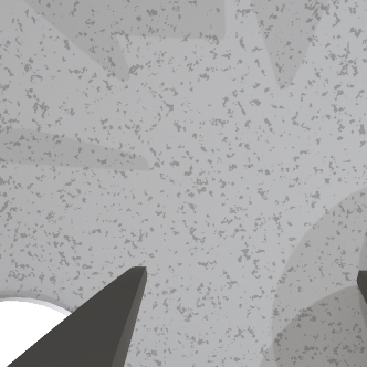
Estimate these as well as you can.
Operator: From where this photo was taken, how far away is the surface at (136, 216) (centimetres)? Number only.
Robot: 16.2
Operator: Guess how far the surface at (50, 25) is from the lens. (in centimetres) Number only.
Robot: 15.7
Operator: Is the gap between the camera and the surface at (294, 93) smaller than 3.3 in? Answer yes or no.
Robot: no
